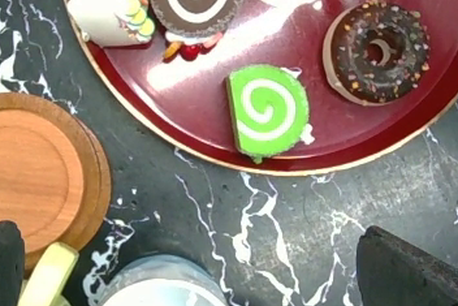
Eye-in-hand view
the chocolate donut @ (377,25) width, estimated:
3 inches
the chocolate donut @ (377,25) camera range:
14 inches
